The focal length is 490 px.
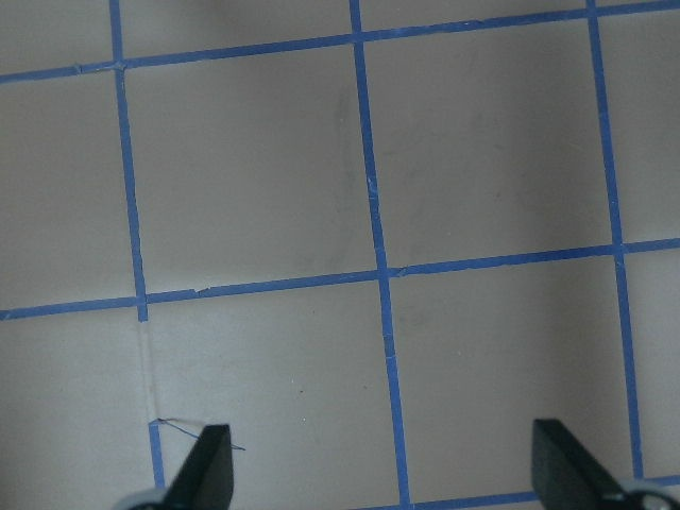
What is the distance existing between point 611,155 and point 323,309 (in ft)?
1.075

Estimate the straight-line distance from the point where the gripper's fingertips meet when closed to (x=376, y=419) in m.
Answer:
0.358

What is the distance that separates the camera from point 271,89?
0.497 metres

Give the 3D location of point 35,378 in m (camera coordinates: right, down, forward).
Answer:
(-0.314, 0.127, 0.504)

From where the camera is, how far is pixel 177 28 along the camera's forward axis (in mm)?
497

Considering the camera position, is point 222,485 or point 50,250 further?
point 50,250

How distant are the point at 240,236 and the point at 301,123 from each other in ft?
0.422

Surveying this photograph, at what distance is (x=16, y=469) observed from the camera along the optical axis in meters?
0.506

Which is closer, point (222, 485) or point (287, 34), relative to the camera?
point (222, 485)

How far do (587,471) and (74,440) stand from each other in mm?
530

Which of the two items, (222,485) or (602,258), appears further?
(602,258)

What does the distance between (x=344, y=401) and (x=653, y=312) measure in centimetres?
32.4

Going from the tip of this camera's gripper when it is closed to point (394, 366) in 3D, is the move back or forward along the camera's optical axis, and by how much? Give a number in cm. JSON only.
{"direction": "forward", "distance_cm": 33.9}

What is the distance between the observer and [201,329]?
0.501 m

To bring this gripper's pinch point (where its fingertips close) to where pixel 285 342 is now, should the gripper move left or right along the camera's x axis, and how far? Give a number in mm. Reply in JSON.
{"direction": "left", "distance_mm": 69}

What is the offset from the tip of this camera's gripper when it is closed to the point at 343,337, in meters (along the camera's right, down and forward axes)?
(-0.010, 0.026, 0.340)

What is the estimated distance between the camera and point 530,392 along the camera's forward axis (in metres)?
0.498

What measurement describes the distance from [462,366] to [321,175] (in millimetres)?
239

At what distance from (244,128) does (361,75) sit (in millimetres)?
128

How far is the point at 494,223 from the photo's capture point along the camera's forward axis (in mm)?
496

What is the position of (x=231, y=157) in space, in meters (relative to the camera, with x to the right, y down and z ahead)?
(-0.112, -0.098, 0.498)

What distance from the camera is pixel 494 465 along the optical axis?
500 millimetres

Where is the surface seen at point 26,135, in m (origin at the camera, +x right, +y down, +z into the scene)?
(-0.322, -0.122, 0.500)

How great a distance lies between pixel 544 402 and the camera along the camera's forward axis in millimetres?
498

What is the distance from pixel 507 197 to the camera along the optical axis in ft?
1.627
